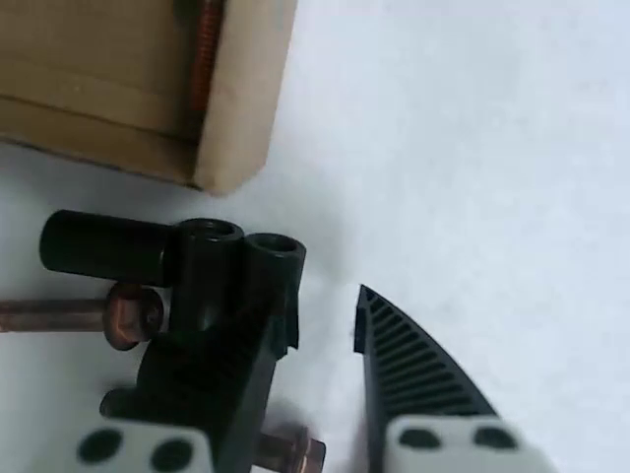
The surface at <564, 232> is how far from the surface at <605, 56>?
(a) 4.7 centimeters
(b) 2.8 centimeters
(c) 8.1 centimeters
(a) 4.7 centimeters
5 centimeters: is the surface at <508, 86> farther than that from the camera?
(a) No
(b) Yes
(b) Yes
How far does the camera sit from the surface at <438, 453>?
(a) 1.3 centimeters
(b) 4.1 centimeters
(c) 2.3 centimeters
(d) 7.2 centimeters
(d) 7.2 centimeters
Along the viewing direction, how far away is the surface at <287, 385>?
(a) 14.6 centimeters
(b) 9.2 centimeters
(a) 14.6 centimeters
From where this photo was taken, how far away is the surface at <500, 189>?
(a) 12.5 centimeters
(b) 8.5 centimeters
(a) 12.5 centimeters
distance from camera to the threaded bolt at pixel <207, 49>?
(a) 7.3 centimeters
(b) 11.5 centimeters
(b) 11.5 centimeters
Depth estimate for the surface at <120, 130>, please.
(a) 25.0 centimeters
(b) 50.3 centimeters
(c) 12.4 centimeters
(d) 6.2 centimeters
(c) 12.4 centimeters
